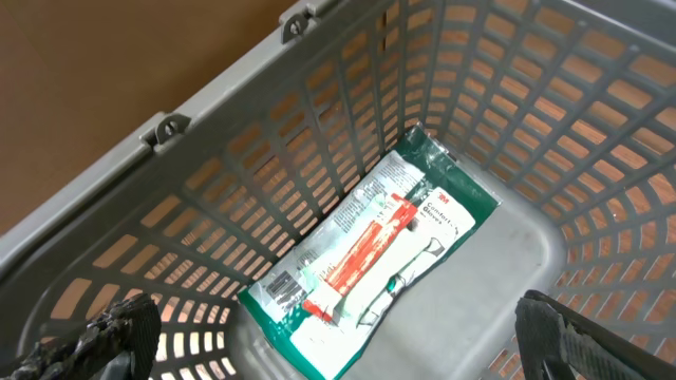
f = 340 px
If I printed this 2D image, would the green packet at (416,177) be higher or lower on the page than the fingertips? Higher
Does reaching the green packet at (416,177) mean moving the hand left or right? Right
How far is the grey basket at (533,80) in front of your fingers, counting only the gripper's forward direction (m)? ~0.222 metres
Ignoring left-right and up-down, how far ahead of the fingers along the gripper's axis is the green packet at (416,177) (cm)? ~30.0 centimetres
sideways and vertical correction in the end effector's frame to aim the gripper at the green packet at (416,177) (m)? Right: 0.092 metres and down: 0.092 metres
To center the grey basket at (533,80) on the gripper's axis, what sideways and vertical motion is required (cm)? Right: 16.1 centimetres and up: 3.0 centimetres
